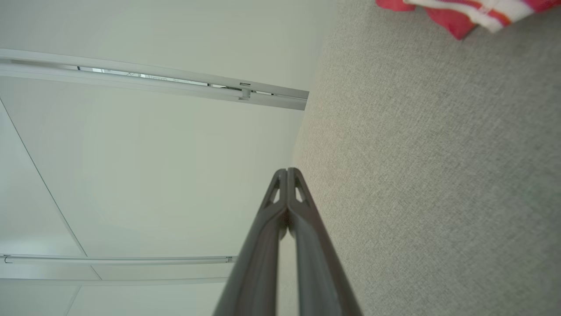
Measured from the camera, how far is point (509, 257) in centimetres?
11.2

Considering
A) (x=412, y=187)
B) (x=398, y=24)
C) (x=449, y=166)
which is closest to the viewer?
(x=449, y=166)

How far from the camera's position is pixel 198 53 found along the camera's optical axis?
0.660m

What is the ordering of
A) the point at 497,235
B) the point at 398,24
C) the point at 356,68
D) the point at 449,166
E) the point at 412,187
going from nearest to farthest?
the point at 497,235
the point at 449,166
the point at 412,187
the point at 398,24
the point at 356,68

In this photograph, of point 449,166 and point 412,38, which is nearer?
point 449,166

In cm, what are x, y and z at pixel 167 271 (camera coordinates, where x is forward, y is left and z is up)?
(122.6, 64.1, -65.3)

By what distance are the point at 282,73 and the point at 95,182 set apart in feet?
2.892

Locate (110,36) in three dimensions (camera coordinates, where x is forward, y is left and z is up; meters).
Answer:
(0.604, 0.487, 0.348)

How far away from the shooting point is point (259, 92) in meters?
0.748

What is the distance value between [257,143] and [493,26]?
2.556ft

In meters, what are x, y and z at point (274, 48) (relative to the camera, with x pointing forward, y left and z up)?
(0.672, 0.016, 0.340)

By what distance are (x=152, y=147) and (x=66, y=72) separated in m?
0.331

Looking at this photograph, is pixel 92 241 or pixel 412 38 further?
pixel 92 241

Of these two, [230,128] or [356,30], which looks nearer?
[356,30]

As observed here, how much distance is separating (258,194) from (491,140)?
939 mm

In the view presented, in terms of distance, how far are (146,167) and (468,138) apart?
980mm

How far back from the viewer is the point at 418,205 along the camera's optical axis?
167mm

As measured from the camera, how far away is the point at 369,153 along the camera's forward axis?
225mm

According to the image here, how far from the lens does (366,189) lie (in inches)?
8.89

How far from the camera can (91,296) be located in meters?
1.124

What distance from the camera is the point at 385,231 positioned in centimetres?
19.7

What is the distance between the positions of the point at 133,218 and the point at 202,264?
1.526 feet

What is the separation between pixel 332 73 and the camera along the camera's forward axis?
340 millimetres
